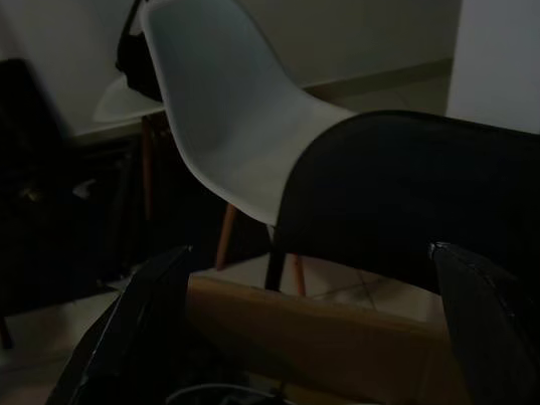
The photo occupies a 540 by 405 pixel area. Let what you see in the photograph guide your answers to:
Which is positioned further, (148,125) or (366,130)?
(148,125)

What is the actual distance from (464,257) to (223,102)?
0.870 meters

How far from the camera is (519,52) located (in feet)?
1.205

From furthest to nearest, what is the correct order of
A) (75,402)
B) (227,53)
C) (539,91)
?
(227,53) → (539,91) → (75,402)

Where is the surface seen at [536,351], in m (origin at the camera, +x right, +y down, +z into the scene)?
(0.044, 0.025, 0.066)

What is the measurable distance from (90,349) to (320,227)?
15.76 inches

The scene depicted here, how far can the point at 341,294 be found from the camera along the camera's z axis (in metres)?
1.014

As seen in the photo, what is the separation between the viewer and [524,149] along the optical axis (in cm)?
35.8

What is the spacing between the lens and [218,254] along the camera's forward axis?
1.095 meters

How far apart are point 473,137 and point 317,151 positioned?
160 millimetres

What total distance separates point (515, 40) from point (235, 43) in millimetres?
668

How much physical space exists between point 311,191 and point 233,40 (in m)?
0.593

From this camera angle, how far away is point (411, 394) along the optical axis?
0.421 metres

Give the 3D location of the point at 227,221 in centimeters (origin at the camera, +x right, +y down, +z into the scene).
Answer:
(-10.3, 4.7, 101.3)

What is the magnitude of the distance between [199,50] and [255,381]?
68.1 centimetres

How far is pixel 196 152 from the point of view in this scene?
85.2 centimetres

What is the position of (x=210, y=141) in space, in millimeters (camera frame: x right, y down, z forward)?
(-128, -133, 887)

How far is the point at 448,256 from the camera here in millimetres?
99

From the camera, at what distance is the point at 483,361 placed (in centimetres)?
8.1

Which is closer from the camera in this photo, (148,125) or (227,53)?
(227,53)

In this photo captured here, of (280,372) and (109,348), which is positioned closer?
(109,348)

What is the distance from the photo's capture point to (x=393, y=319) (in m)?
0.382

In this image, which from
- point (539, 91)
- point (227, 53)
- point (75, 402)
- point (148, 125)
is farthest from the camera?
point (148, 125)
